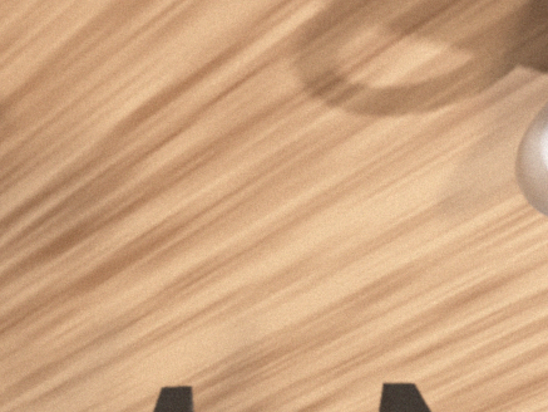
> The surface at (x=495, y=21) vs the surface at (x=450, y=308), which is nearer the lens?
the surface at (x=495, y=21)
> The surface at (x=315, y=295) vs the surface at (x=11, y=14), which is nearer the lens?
the surface at (x=11, y=14)
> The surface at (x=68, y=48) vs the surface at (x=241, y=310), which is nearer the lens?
the surface at (x=68, y=48)
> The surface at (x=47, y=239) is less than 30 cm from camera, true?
yes
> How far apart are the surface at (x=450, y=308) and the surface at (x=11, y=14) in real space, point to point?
19.3 cm
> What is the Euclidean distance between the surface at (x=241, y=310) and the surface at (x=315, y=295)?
3.1 cm
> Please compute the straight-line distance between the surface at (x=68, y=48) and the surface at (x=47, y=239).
7.4 cm
